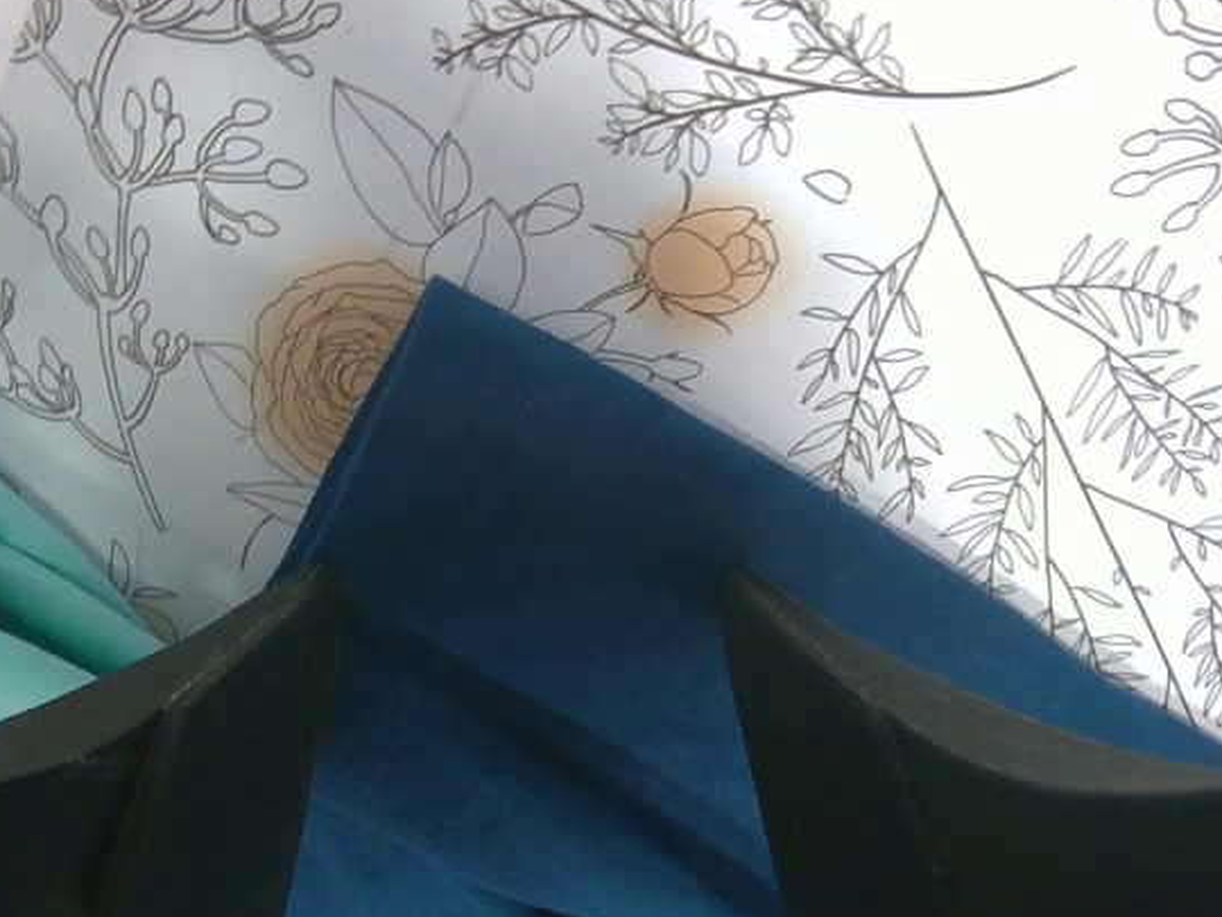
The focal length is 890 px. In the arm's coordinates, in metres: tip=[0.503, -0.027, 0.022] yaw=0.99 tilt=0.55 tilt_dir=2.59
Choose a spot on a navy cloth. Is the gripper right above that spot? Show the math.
Navy cloth: at (535, 834)
Going straight down, the gripper lands at: (526, 584)
Gap right in the picture: about 0.002 m
Gap up in the picture: about -0.050 m
Picture right, in the arm's axes = (cos(yaw), sin(yaw)) = (cos(0.99), sin(0.99)) = (0.549, 0.836)
Picture up, in the arm's axes = (-sin(yaw), cos(yaw)) = (-0.836, 0.549)
Move = gap right * picture right + gap up * picture up = 0.002 * (0.549, 0.836) + (-0.050) * (-0.836, 0.549) = (0.043, -0.026) m
Target = tip + move = (0.503, -0.027) + (0.043, -0.026) = (0.546, -0.053) m
Distance to move = sqrt(0.043^2 + (-0.026)^2) = 0.050 m
Lined up (within 0.02 m)? 0.050 >= 0.02, so no
